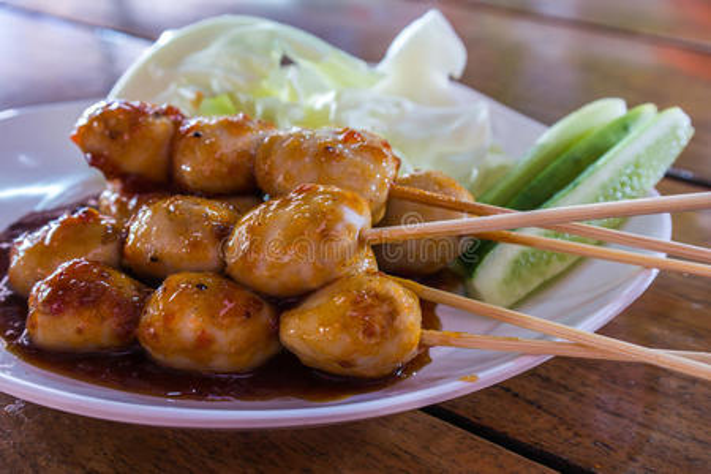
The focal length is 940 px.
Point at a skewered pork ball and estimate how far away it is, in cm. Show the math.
Pixel: (299, 240)
Endpoints: (226, 267), (368, 215)
Span in the image = √((368 − 226)² + (267 − 215)²) = 151 px
Real span ≈ 3.3 cm
Distance = focal length × real span / span in the image = 940 × 3.3 / 151 = 20.5 cm
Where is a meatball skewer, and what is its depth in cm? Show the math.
Pixel: (286, 163)
Endpoints: (78, 125), (708, 253)
Span in the image = √((708 − 78)² + (253 − 125)²) = 643 px
Real span ≈ 16.3 cm
Distance = focal length × real span / span in the image = 940 × 16.3 / 643 = 23.8 cm
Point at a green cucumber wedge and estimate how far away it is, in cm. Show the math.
Pixel: (585, 188)
Endpoints: (482, 299), (686, 116)
Span in the image = √((686 − 482)² + (299 − 116)²) = 274 px
Real span ≈ 7.5 cm
Distance = focal length × real span / span in the image = 940 × 7.5 / 274 = 25.7 cm
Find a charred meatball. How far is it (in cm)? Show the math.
Pixel: (209, 324)
Endpoints: (142, 315), (277, 335)
Span in the image = √((277 − 142)² + (335 − 315)²) = 136 px
Real span ≈ 3.0 cm
Distance = focal length × real span / span in the image = 940 × 3.0 / 136 = 20.7 cm
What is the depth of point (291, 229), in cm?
20.5
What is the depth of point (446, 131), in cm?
32.9
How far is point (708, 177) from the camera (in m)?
0.32
